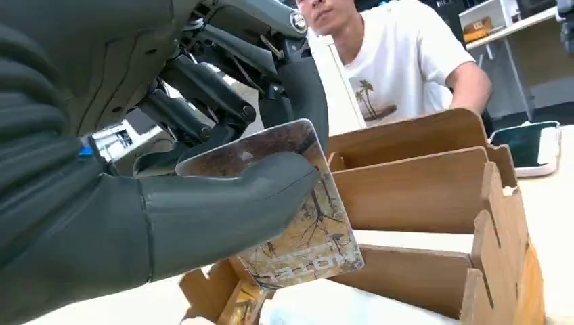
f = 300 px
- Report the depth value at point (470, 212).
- 157 mm or so.
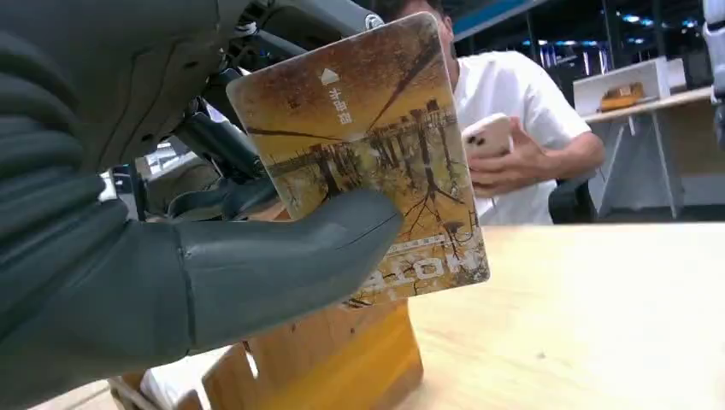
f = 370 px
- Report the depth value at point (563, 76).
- 1132 mm or so.
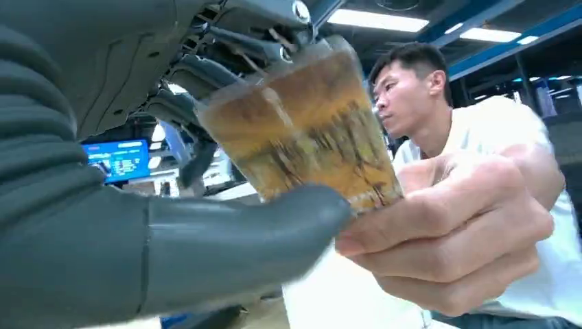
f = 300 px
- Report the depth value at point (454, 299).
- 125 mm or so.
